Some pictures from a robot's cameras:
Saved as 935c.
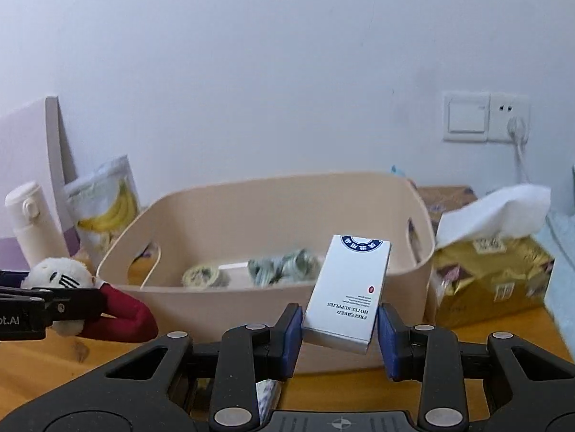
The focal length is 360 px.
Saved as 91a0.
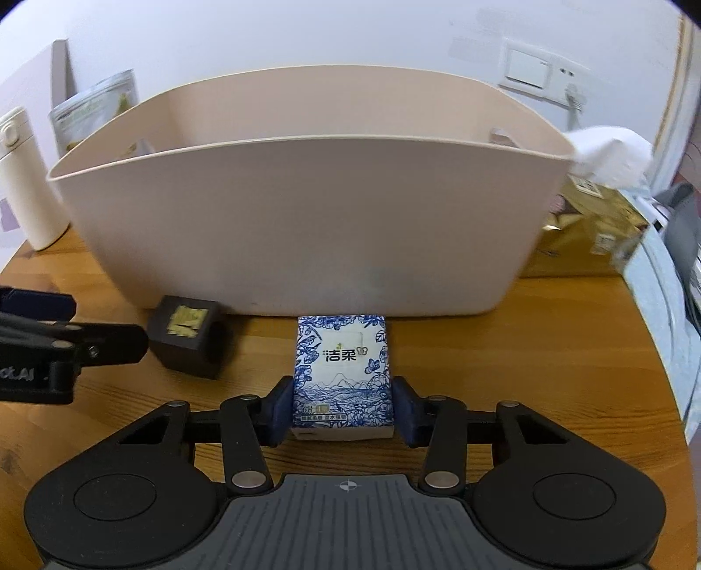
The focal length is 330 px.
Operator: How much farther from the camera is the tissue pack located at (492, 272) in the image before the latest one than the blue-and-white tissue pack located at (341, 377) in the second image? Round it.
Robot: 0.18 meters.
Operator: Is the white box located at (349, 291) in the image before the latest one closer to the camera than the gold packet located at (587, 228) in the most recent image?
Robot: Yes.
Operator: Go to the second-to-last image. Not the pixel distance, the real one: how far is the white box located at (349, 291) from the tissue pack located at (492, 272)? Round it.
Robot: 0.22 meters.
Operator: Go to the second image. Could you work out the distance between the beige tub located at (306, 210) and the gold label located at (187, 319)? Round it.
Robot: 0.09 meters.
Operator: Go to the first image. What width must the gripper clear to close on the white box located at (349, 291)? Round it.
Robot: 0.03 meters.
